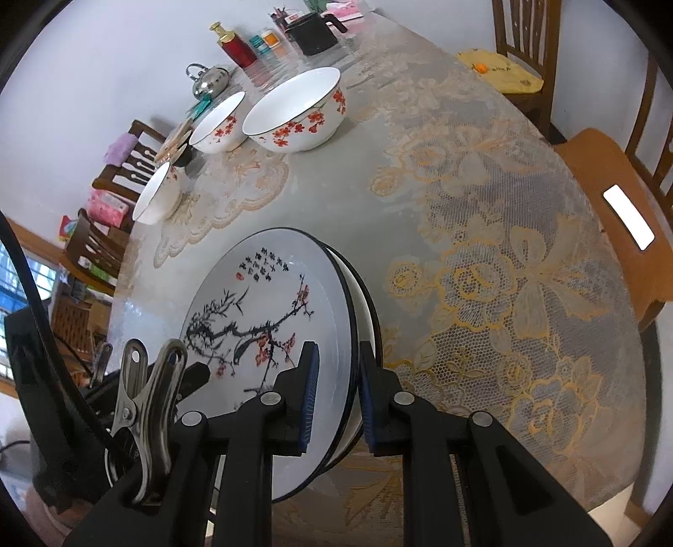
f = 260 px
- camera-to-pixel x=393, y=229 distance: 190 mm
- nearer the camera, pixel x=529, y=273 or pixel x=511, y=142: pixel x=529, y=273
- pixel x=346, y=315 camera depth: 112 mm
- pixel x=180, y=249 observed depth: 334 mm
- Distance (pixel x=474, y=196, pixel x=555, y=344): 121 mm
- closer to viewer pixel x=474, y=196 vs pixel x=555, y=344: pixel x=555, y=344
